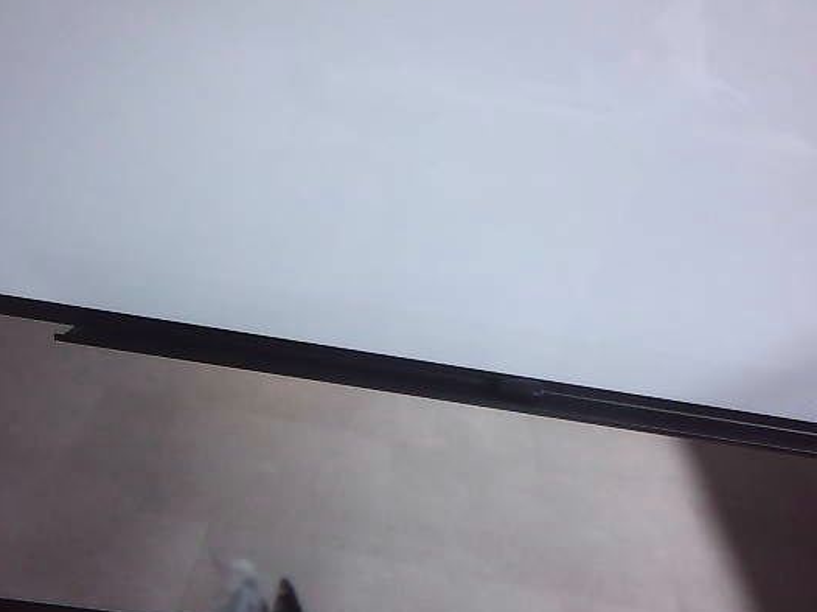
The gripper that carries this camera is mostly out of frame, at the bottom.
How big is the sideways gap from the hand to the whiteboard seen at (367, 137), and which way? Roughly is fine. 1 in right
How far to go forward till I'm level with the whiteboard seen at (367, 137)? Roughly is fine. 15 in
